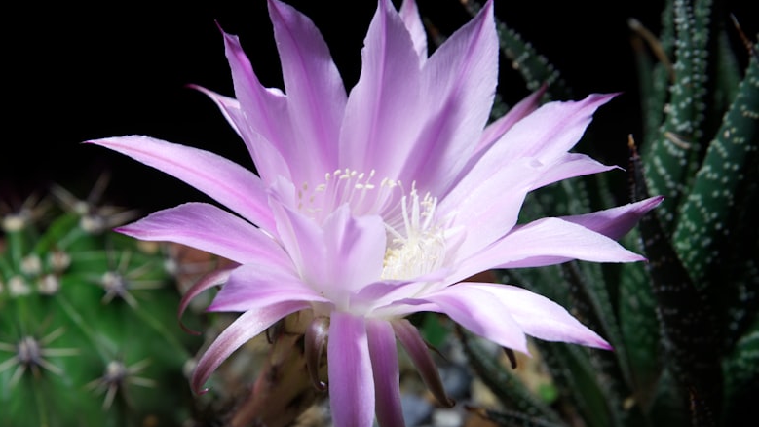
- Please compare the green cactus near (27, 358) and the pink and white petal near (352, 395) and say which is nearer to the camera. Answer in a sentence.
- In this photo, of the green cactus near (27, 358) and the pink and white petal near (352, 395), the one closer to the camera is the pink and white petal.
- Camera distance of the pink flower near (380, 209), in centimeters? Answer in a sentence.
- The pink flower near (380, 209) sits 27.6 cm from the camera.
